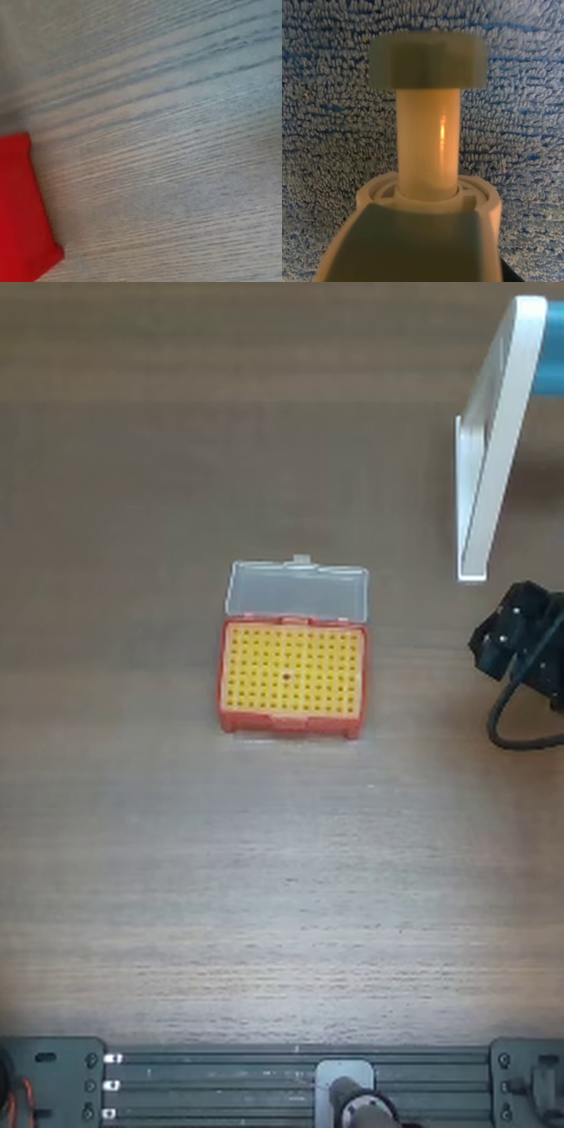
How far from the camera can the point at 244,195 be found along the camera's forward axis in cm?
21.7

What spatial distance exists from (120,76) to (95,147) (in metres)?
0.04

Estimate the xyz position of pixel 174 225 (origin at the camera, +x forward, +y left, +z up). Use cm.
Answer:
(23.4, -1.8, -4.5)

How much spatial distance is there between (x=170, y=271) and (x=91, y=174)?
0.07m

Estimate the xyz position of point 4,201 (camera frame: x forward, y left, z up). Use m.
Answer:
(0.234, 0.074, -0.033)

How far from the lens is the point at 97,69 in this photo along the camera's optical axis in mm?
240

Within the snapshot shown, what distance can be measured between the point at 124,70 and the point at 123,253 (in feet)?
0.33

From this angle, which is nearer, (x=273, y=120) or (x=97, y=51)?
(x=273, y=120)

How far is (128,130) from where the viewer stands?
0.778ft

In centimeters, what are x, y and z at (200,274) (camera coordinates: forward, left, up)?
(23.2, -3.1, -7.1)

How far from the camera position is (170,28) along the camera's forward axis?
0.726 feet

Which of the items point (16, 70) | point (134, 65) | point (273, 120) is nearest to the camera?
point (273, 120)

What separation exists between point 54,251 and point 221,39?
0.502 feet

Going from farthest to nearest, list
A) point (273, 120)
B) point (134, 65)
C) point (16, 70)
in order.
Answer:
1. point (16, 70)
2. point (134, 65)
3. point (273, 120)

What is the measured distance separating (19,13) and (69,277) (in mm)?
159

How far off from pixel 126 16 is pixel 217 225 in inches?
4.57

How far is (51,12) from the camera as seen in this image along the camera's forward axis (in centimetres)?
24.6

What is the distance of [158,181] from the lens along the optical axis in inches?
9.22

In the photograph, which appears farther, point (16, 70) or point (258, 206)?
point (16, 70)

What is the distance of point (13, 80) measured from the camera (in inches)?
10.34

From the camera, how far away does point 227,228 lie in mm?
223

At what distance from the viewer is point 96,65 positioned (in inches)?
9.44

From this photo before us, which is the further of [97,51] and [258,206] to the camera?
[97,51]
